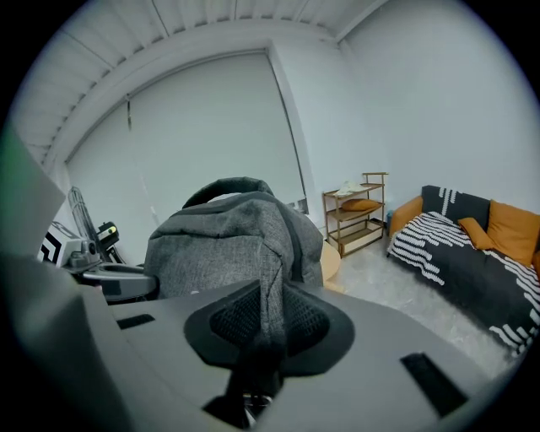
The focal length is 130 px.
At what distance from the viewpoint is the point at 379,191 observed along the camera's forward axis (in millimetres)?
1539

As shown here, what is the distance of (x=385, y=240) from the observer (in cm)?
141.0

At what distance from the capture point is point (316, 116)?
3.922 ft

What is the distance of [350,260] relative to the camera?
137.0 centimetres

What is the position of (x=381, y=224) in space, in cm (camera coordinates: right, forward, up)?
(152.8, 145.0, -10.6)

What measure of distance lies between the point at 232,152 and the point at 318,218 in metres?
1.317

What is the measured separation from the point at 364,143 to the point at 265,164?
4.693ft

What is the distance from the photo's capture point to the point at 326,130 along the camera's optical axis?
4.133 ft

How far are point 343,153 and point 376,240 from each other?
1.237 metres

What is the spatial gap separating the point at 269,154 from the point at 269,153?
0.034 ft

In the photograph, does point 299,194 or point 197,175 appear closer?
point 197,175

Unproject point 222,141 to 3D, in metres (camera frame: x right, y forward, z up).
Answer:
(-0.559, 1.290, 0.868)

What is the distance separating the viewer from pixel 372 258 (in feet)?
4.117

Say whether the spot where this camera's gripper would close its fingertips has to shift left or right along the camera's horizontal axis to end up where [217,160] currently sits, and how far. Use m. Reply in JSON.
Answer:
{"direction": "left", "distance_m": 0.612}

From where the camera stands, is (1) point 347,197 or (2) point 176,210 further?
(2) point 176,210

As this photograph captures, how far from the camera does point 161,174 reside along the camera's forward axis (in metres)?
1.219

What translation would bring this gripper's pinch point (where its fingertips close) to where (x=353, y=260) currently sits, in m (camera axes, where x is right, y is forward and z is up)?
(1.005, 1.243, -0.468)

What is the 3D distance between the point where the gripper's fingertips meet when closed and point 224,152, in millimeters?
1554

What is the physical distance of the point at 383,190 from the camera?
1.292 m

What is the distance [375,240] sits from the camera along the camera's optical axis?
146.9 centimetres

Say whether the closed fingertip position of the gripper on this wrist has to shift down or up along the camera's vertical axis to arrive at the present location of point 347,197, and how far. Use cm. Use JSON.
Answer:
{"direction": "up", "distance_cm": 25.7}

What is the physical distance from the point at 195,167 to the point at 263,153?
0.819 metres

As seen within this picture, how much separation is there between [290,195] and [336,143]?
864mm

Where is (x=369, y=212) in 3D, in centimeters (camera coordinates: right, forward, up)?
(114.8, 129.1, 5.9)

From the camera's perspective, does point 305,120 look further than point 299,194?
No
